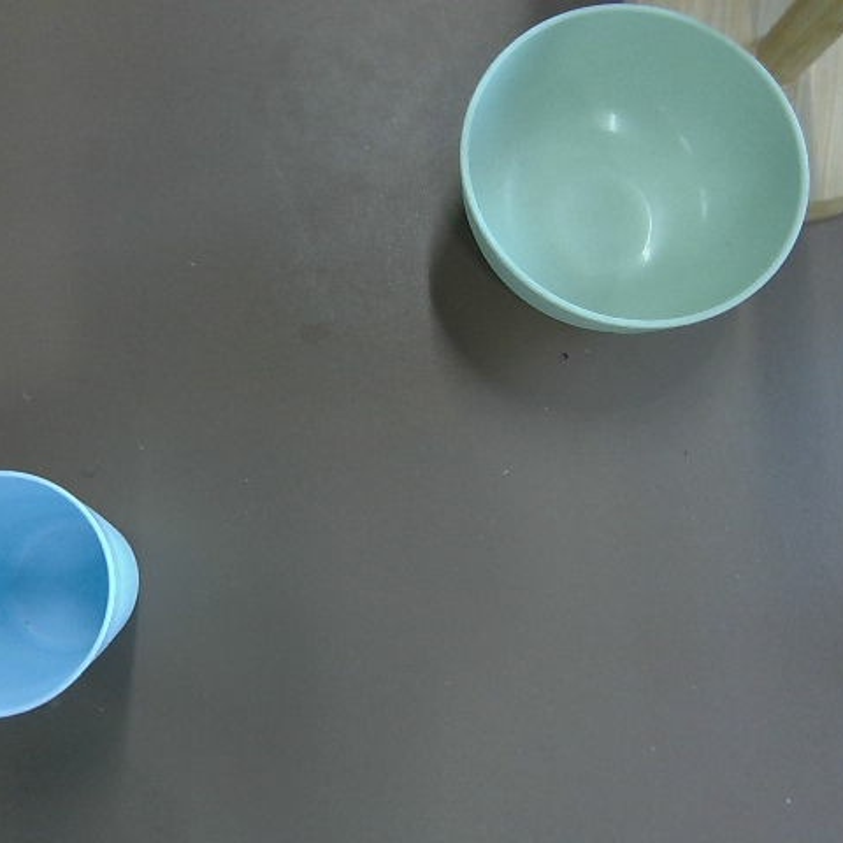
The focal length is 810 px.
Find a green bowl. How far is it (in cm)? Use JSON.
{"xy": [634, 158], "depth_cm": 35.9}
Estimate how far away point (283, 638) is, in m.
0.333
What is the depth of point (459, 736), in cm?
32.7
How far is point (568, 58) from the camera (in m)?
0.334
